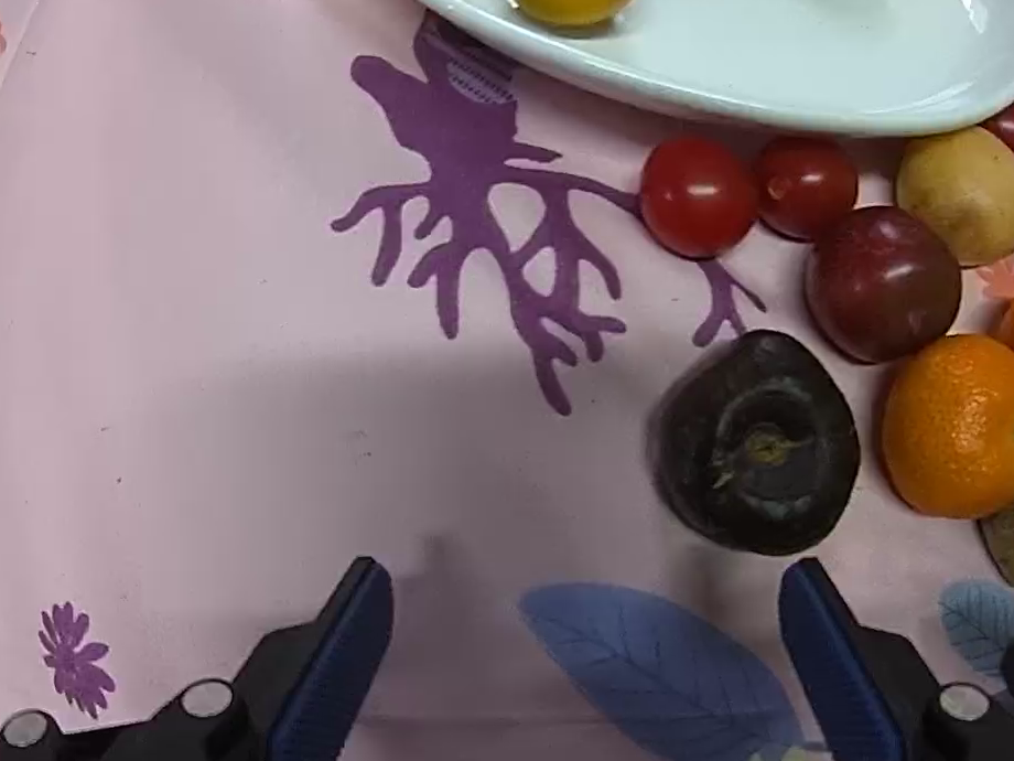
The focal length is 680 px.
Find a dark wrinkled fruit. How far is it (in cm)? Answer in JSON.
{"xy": [753, 449], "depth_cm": 14.2}
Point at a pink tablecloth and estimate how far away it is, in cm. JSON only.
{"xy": [141, 350], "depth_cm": 14.9}
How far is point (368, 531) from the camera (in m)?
0.146
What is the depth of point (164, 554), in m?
0.137
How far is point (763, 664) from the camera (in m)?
0.148
